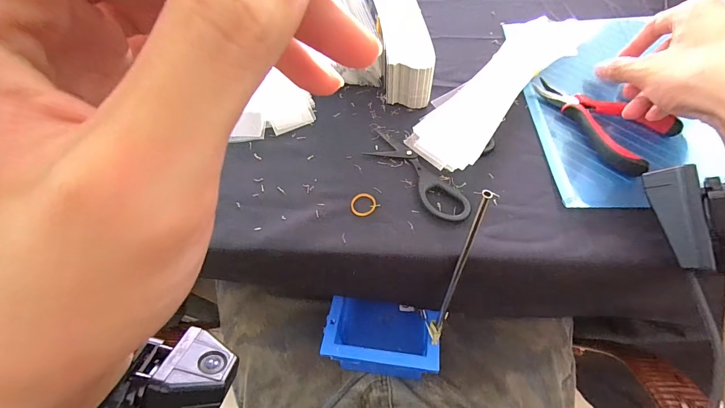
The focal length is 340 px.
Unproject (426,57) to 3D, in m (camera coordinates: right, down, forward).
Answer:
(0.056, -0.130, 0.301)

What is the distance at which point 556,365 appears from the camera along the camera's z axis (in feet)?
1.303

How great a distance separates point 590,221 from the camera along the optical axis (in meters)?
0.266

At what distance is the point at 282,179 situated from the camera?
0.308 metres

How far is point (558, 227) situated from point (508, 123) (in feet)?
0.354

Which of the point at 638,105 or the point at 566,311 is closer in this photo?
the point at 638,105

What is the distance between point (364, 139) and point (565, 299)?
1.015 feet

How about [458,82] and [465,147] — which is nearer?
[465,147]

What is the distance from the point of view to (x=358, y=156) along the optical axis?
31.0cm

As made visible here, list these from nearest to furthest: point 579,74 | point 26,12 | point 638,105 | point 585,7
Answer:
point 26,12
point 638,105
point 579,74
point 585,7

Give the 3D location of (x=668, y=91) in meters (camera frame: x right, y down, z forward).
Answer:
(0.221, -0.081, 0.246)

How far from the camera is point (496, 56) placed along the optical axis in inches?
13.99

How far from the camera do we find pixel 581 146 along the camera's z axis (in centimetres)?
30.1

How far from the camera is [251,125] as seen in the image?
332mm

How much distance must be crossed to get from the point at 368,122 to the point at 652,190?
0.229m

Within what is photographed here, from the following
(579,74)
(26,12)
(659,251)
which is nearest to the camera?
(26,12)

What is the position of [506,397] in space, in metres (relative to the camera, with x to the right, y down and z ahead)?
(0.159, 0.214, 0.377)

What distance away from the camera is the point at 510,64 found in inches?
13.65

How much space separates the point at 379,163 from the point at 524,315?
27.1 cm

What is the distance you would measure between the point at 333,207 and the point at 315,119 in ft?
0.341

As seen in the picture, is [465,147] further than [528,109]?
No

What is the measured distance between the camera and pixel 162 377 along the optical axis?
0.139 m

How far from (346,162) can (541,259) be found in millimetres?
177
